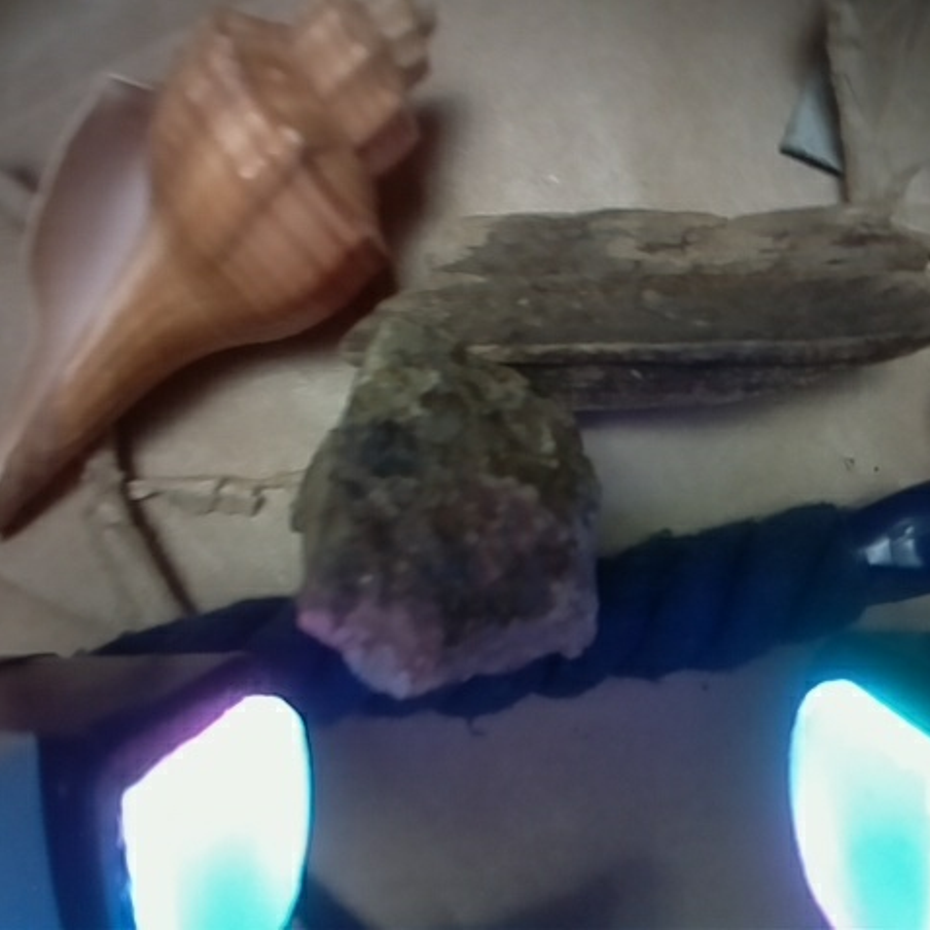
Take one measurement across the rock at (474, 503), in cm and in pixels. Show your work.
True size: about 3.2 cm
Endpoints: (383, 689), (530, 390)
Size in the image = sqrt((530 - 383)^2 + (689 - 390)^2) = 333 px
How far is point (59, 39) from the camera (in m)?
0.079
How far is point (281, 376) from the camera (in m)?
0.084
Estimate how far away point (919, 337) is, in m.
0.063
